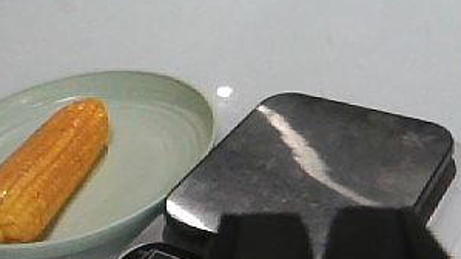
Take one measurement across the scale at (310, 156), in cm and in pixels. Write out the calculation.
Actual size ≈ 20.3 cm
Edges: (119, 256), (433, 123)
Size in the image = √((433 - 119)² + (256 - 123)²) = 341 px
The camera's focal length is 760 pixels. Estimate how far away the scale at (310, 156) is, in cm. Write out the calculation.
Depth = focal length × actual size / size in the image = 760 × 20.3 / 341 = 45.2 cm
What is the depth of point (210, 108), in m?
0.530
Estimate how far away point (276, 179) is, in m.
0.442
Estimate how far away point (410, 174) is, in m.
0.434
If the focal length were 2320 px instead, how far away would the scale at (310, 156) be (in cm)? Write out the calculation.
Depth = focal length × actual size / size in the image = 2320 × 20.3 / 341 = 138.1 cm
